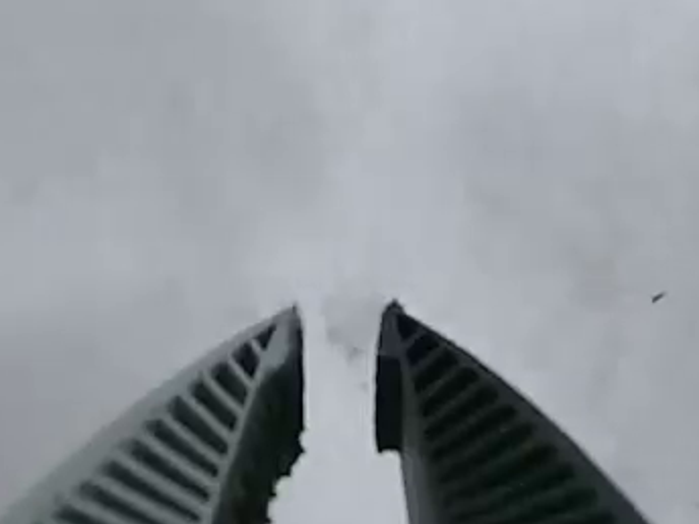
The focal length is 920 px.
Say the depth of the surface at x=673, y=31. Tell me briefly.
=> Around 13.5 centimetres.
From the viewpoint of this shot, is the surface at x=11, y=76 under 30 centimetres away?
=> yes
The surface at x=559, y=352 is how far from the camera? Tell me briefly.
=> The surface at x=559, y=352 sits about 14.8 centimetres away.
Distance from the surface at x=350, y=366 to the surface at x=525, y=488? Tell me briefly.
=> Roughly 6.0 centimetres.
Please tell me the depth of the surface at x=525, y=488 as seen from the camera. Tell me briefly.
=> Around 9.5 centimetres.
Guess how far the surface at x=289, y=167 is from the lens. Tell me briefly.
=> The depth is 14.4 centimetres.
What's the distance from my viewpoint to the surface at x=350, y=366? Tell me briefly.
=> Approximately 15.2 centimetres.
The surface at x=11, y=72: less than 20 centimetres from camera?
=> yes
